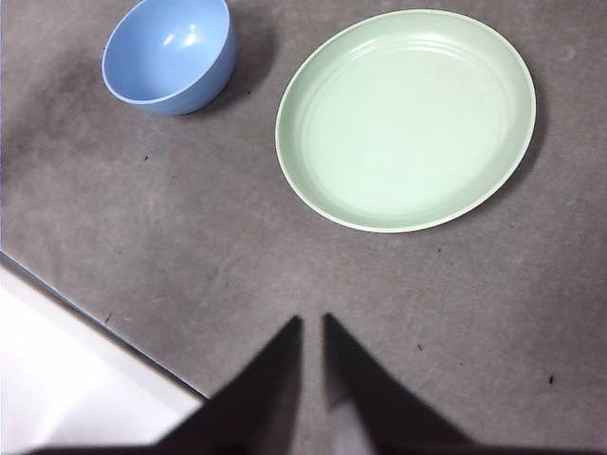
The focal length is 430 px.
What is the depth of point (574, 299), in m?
0.282
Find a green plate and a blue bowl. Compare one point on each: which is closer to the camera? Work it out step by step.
Green plate: pixel (405, 120), depth ≈ 35.9 cm
Blue bowl: pixel (169, 54), depth ≈ 45.2 cm
Comparison: 35.9 < 45.2
Answer: green plate
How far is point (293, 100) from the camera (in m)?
0.378
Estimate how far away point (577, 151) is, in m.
0.314
